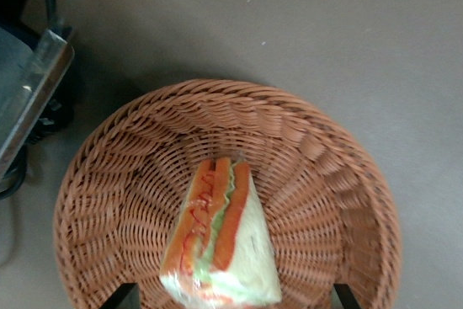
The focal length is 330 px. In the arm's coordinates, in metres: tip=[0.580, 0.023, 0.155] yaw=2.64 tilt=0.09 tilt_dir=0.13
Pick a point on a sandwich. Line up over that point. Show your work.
Sandwich: pixel (222, 238)
Spot straight below the gripper: (251, 239)
Error right in the image ≈ -0.016 m
Error up in the image ≈ 0.008 m
Image right, in the arm's axes = (cos(yaw), sin(yaw)) = (cos(2.64), sin(2.64)) = (-0.877, 0.481)
Image up, in the arm's axes = (-sin(yaw), cos(yaw)) = (-0.481, -0.877)
Move = error right × image right + error up × image up = -0.016 × (-0.877, 0.481) + 0.008 × (-0.481, -0.877) = (0.010, -0.015) m
New position = tip + move = (0.580, 0.023) + (0.010, -0.015) = (0.590, 0.008) m
Distance to move = √(0.010² + (-0.015)²) = 0.018 m
Already lined up (within 0.02 m)? 0.018 < 0.02, so yes
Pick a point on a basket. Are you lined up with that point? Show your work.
Basket: pixel (344, 197)
Spot straight below the gripper: (251, 239)
Error right in the image ≈ 0.076 m
Error up in the image ≈ 0.013 m
Image right, in the arm's axes = (cos(yaw), sin(yaw)) = (cos(2.64), sin(2.64)) = (-0.877, 0.481)
Image up, in the arm's axes = (-sin(yaw), cos(yaw)) = (-0.481, -0.877)
Move = error right × image right + error up × image up = 0.076 × (-0.877, 0.481) + 0.013 × (-0.481, -0.877) = (-0.073, 0.025) m
New position = tip + move = (0.580, 0.023) + (-0.073, 0.025) = (0.507, 0.048) m
Distance to move = √((-0.073)² + 0.025²) = 0.077 m
Lined up (within 0.02 m)? 0.077 ≥ 0.02, so no
